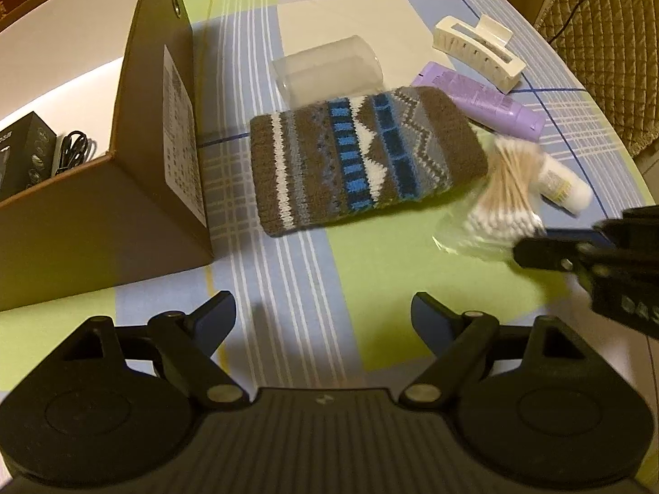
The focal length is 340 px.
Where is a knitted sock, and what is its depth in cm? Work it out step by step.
Position in the image: (336, 158)
Endpoints: (253, 179), (469, 127)
Apparent span = √((469 − 253)² + (179 − 127)²) = 222 px
Actual span ≈ 13.5 cm
Depth = focal length × actual span / apparent span = 340 × 13.5 / 222 = 20.7 cm
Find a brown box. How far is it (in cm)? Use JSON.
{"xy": [102, 224], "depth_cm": 11.9}
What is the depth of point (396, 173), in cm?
18.7
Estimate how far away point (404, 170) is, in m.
0.186
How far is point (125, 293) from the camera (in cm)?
18.6
